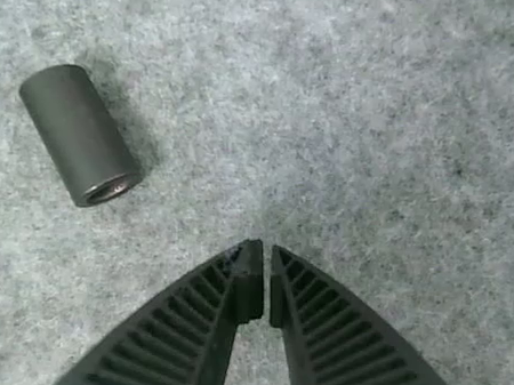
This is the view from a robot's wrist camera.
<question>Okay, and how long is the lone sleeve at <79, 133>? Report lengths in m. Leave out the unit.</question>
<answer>0.04</answer>
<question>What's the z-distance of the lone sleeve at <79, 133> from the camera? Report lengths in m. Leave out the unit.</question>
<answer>0.13</answer>
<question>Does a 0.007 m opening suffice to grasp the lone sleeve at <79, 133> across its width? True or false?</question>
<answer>false</answer>
